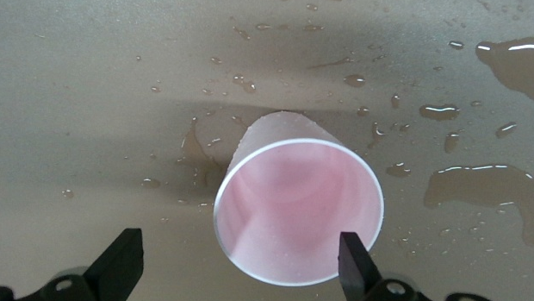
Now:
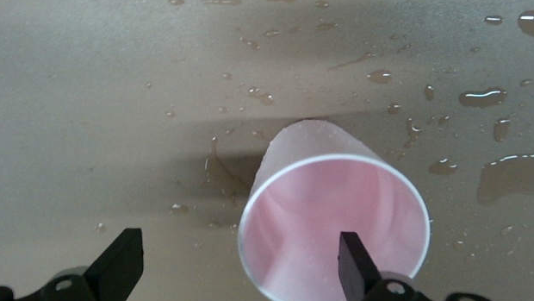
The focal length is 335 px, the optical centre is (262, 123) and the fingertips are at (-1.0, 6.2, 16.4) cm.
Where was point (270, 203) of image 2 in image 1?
[240, 184]
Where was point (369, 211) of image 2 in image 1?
[331, 200]
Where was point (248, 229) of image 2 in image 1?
[223, 201]
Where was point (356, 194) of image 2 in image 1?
[320, 184]
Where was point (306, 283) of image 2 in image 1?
[268, 256]
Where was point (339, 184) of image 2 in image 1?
[306, 175]
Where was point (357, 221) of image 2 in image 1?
[319, 208]
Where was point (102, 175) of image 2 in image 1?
[77, 141]
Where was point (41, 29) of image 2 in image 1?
out of view
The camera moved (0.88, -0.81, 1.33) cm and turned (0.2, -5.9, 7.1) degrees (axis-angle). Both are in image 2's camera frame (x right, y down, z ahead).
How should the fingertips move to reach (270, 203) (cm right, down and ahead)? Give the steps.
Match in image 1: (240, 184)
Lens distortion: small
Corrected for the turn = (240, 184) rotated by (-0.2, 5.9, -7.1) degrees = (282, 185)
Disparity in y = 185 - 203 = -18 px
Pixels from centre = 185 - 123 = 62 px
Depth = (focal length × move down - pixels from centre × move ahead) / disparity = (335 × (-0.81) - 62 × 1.33) / (-18) = (-271.35 - 82.46) / (-18) = -353.81 / (-18) = 19.7 cm
Right of the camera = (x - centre x) × depth / focal length = (270 - 262) × 19.7 / 335 = 0.5 cm
Down from the camera = (y - centre y) × depth / focal length = (203 - 123) × 19.7 / 335 = 4.7 cm
Offset = (right, down, depth) - fingertips = (0.5, 4.7, 19.7) - (-1.0, 6.2, 16.4) = (1.5, -1.5, 3.3) cm
If I closed now, would that point be between the fingertips? no
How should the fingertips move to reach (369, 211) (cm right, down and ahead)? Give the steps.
Match in image 1: (331, 200)
Lens distortion: small
Corrected for the turn = (331, 200) rotated by (-0.2, 5.9, -7.1) degrees = (377, 192)
Disparity in y = 192 - 211 = -19 px
Pixels from centre = 192 - 123 = 69 px
Depth = (focal length × move down - pixels from centre × move ahead) / disparity = (335 × (-0.81) - 69 × 1.33) / (-19) = (-271.35 - 91.77) / (-19) = -363.12 / (-19) = 19.1 cm
Right of the camera = (x - centre x) × depth / focal length = (369 - 262) × 19.1 / 335 = 6.1 cm
Down from the camera = (y - centre y) × depth / focal length = (211 - 123) × 19.1 / 335 = 5.0 cm
Offset = (right, down, depth) - fingertips = (6.1, 5.0, 19.1) - (-1.0, 6.2, 16.4) = (7.1, -1.2, 2.7) cm
If I closed now, would that point be between the fingertips? no
